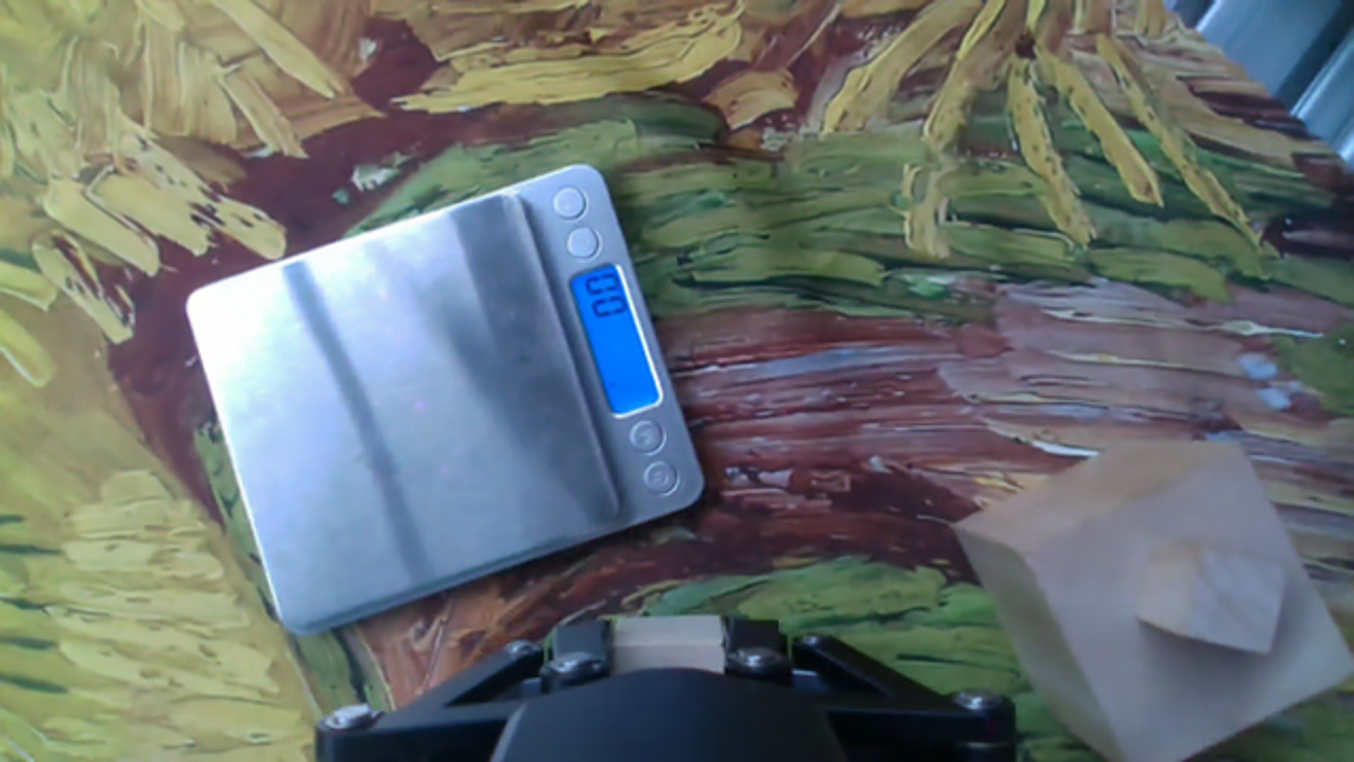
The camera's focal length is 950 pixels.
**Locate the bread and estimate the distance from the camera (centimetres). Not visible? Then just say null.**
null

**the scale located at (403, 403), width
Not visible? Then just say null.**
12.5 centimetres

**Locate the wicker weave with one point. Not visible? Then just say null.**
null

